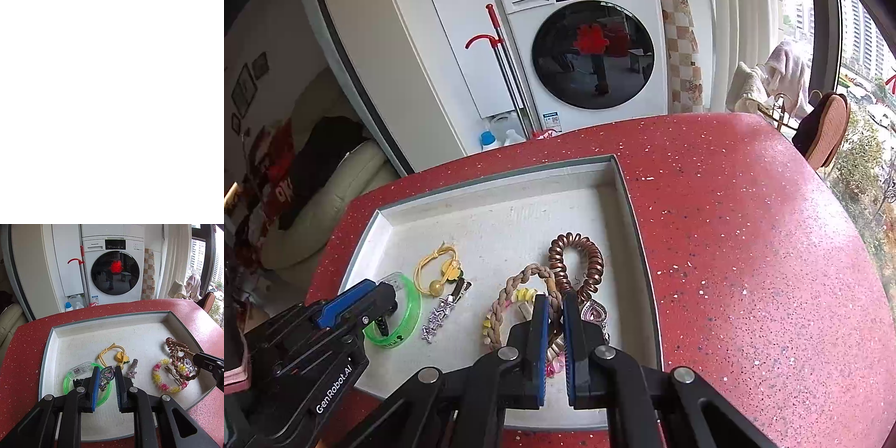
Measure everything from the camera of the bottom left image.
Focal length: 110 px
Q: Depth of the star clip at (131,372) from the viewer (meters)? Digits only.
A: 0.161
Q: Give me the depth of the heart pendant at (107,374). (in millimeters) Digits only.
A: 121
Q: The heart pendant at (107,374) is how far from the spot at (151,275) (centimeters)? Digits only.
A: 129.4
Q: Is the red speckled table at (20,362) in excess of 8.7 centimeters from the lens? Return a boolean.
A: true
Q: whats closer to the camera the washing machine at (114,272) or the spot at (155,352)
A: spot at (155,352)
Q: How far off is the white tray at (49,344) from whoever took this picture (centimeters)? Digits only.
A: 18.1
